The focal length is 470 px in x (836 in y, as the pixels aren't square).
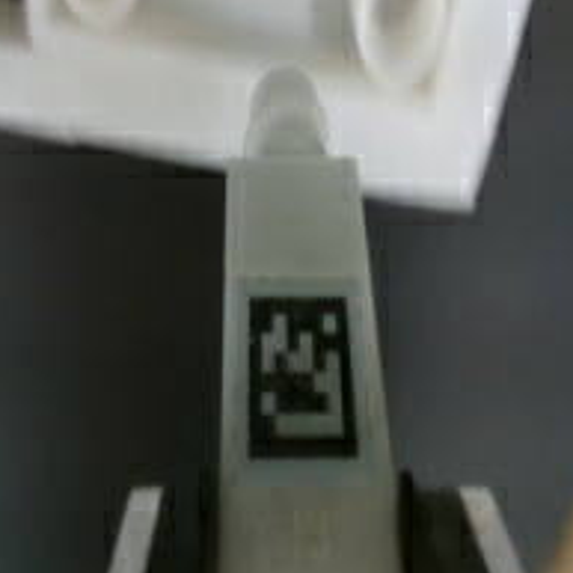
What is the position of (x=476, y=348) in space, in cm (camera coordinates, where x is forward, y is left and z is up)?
(27.5, -11.0, -2.0)

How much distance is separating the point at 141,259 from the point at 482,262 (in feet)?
0.60

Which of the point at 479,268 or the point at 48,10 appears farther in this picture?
the point at 479,268

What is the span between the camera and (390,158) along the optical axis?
0.651 ft

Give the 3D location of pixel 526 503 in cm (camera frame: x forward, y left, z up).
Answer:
(32.6, -16.3, -8.3)

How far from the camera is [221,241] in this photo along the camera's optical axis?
0.804ft

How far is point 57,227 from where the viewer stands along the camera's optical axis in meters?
0.24

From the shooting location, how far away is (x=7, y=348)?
26.7 cm

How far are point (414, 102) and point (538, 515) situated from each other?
0.743 feet

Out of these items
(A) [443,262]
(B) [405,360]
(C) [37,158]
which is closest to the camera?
(C) [37,158]

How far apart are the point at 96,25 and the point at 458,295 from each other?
0.643 feet

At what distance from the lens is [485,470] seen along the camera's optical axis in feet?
1.03

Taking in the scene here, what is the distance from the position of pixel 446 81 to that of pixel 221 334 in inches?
5.61

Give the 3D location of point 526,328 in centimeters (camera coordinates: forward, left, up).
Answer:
(27.0, -13.6, -1.3)

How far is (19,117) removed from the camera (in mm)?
189

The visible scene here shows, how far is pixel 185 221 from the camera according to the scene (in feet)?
0.79

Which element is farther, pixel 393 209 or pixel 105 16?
pixel 393 209

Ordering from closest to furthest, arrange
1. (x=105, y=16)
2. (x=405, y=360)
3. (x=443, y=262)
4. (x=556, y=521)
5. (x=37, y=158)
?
1. (x=105, y=16)
2. (x=37, y=158)
3. (x=443, y=262)
4. (x=405, y=360)
5. (x=556, y=521)

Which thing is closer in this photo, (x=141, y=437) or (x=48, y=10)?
(x=48, y=10)

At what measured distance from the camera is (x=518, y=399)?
290 millimetres

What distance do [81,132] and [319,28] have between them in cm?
10.4

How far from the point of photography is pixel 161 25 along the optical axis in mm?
192
